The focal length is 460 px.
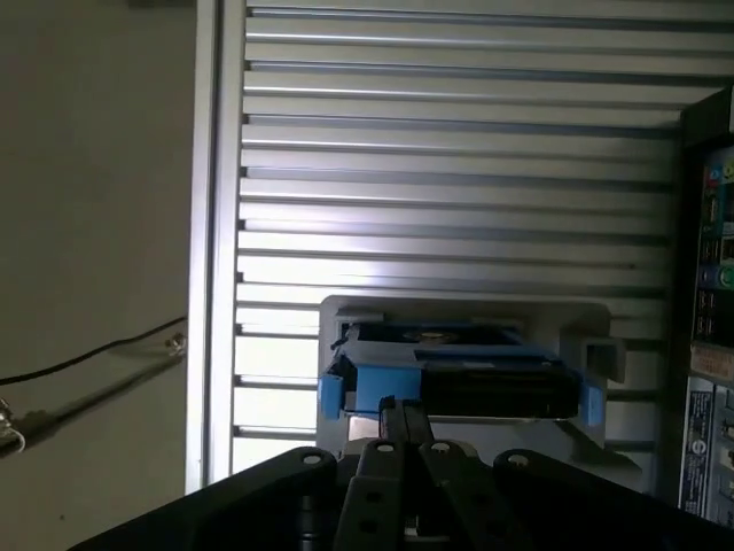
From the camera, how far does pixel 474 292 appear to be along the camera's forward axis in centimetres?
34.0

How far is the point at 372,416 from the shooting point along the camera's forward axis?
19.3cm

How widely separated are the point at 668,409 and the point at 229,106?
39.7 cm

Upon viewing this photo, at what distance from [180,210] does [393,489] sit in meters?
1.15

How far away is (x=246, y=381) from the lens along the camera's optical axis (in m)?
0.35

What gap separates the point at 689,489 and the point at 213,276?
377 mm

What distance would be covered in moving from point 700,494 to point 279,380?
0.31m

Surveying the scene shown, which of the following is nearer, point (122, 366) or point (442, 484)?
point (442, 484)

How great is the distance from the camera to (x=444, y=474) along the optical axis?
10.3 centimetres

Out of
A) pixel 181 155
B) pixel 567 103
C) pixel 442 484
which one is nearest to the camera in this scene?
pixel 442 484

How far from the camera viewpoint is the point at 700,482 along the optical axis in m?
0.31

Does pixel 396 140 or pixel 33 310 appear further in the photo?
pixel 33 310

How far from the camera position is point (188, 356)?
0.34 meters

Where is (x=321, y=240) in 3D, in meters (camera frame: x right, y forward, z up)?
(-0.033, 0.342, 0.031)

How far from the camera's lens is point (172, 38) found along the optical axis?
111.1 centimetres

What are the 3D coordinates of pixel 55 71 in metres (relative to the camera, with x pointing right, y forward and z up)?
(-0.780, 1.127, 0.527)

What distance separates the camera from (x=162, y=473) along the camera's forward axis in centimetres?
114.4

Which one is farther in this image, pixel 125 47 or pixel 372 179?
pixel 125 47

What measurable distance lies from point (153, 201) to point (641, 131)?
1078 mm

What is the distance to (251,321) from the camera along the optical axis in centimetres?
34.5

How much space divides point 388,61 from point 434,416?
0.866 ft

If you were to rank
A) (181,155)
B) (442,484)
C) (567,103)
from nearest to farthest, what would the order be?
(442,484), (567,103), (181,155)

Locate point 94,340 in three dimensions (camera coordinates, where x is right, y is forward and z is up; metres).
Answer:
(-0.684, 1.134, -0.147)
